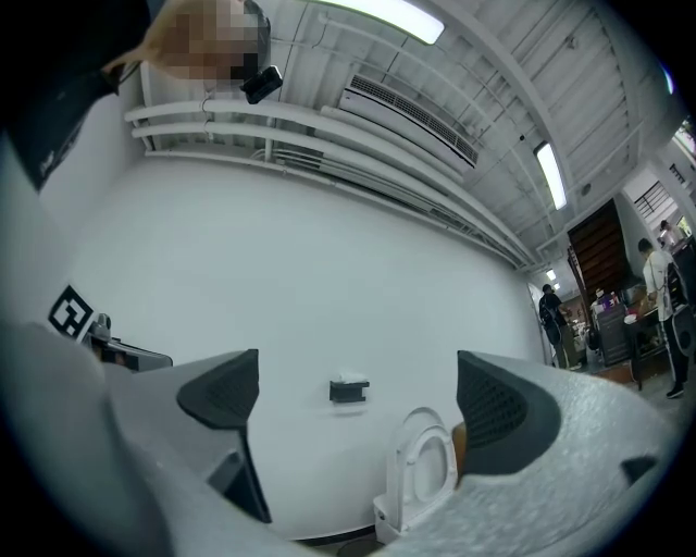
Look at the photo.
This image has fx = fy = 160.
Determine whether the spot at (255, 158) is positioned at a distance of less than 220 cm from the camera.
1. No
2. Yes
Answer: 2. Yes
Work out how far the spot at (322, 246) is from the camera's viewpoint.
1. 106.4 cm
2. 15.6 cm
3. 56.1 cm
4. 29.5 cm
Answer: 1. 106.4 cm
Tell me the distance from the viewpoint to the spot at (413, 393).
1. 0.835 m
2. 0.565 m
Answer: 1. 0.835 m
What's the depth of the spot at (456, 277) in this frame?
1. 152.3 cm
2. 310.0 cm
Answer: 1. 152.3 cm
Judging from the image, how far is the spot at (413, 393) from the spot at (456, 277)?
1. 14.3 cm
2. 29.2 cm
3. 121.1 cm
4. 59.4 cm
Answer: 3. 121.1 cm
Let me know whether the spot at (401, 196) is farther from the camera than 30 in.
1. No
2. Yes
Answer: 2. Yes
